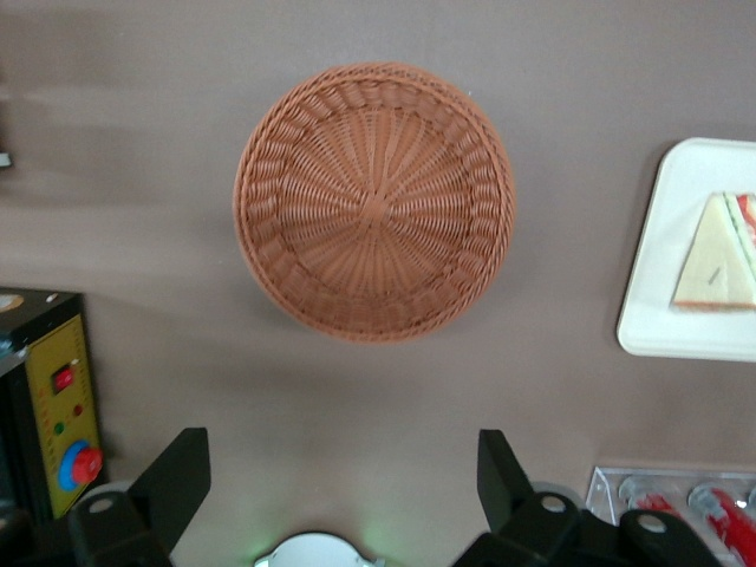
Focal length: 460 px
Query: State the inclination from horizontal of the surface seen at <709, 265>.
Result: about 1°
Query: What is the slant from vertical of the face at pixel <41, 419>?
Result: about 2°
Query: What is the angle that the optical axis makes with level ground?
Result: about 72°
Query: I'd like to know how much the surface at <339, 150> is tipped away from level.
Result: about 2°
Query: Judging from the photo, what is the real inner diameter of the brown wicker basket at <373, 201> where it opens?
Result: about 274 mm
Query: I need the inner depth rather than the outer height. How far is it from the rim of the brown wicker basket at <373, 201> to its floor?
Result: about 49 mm
